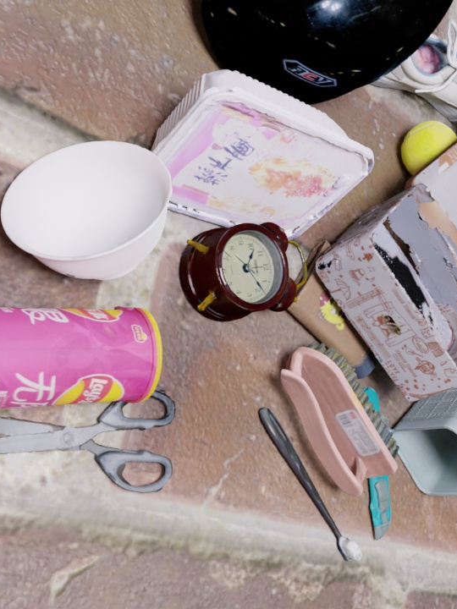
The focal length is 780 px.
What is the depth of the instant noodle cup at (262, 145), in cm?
65.4
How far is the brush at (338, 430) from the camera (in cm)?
71.5
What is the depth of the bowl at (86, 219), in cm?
56.8
